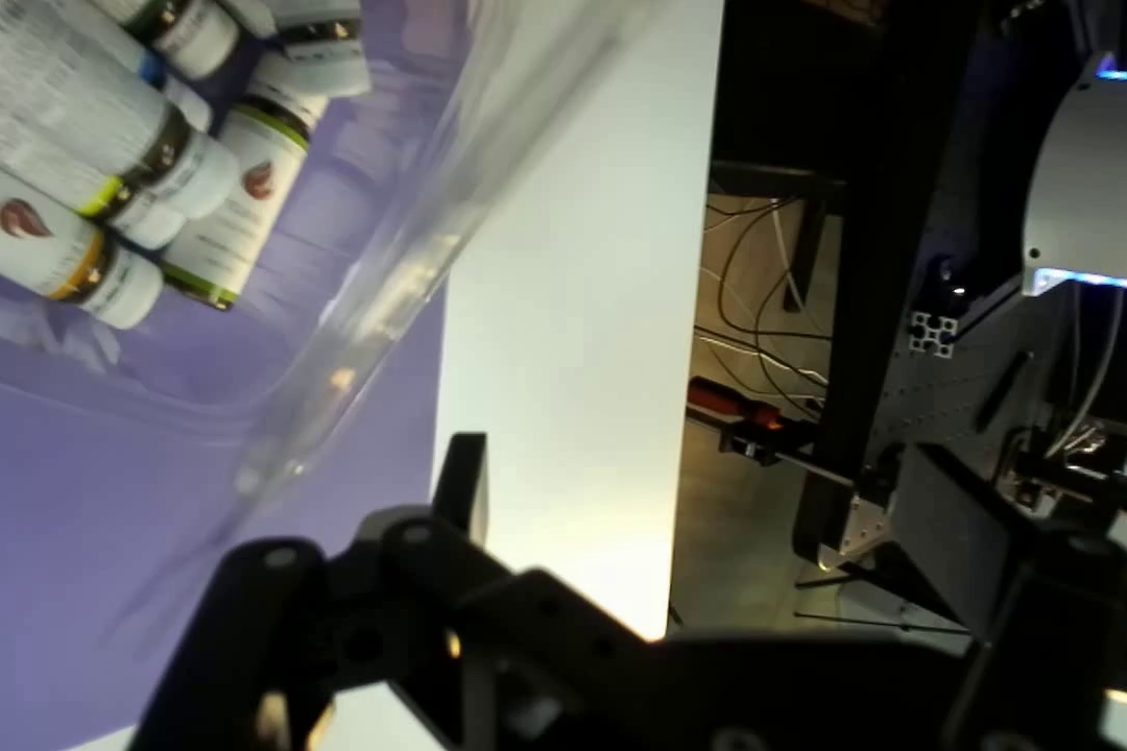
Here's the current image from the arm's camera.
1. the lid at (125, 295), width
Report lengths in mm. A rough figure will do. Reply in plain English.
The width of the lid at (125, 295) is 16 mm.
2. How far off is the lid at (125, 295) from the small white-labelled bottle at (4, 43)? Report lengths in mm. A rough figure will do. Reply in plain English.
The 3D distance between the small white-labelled bottle at (4, 43) and the lid at (125, 295) comes to 73 mm.
